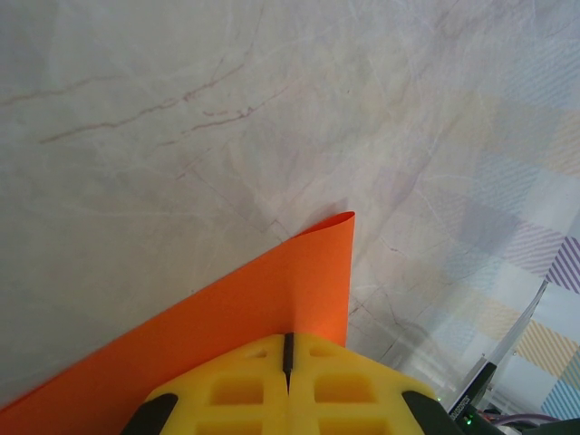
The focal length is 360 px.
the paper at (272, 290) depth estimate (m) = 0.08
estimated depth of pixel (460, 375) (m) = 0.33
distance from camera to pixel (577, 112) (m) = 0.22
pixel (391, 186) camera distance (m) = 0.10
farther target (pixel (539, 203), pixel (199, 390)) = pixel (539, 203)
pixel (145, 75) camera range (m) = 0.05
